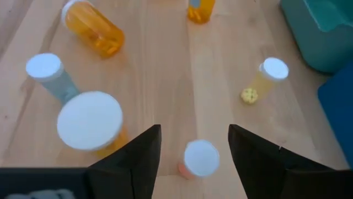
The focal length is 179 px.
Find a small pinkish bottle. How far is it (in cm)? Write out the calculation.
Pixel: (199, 158)
Edge pixels: (184, 154), (216, 169)
Size in the image = sqrt((216 - 184)**2 + (169 - 154)**2) = 35 px
Real size ~ 2.5 cm
Depth = focal length * real size / size in the image = 179 * 2.5 / 35 = 12.8 cm
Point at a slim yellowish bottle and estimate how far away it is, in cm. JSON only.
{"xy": [266, 78], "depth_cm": 17.8}
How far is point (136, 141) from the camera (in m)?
0.080
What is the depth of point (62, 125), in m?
0.122
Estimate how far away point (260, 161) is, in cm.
7.2
